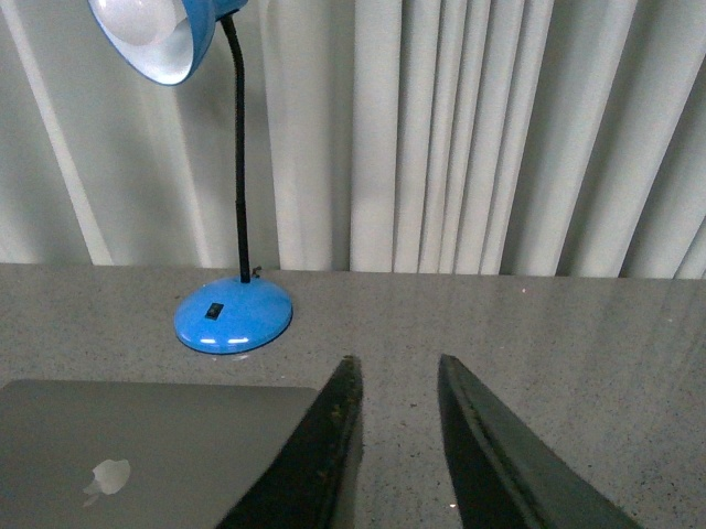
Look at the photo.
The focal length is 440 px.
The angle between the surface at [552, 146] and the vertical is 5 degrees.
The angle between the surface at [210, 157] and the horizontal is 88 degrees.
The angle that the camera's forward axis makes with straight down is 60 degrees.
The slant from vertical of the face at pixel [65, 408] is 87 degrees.
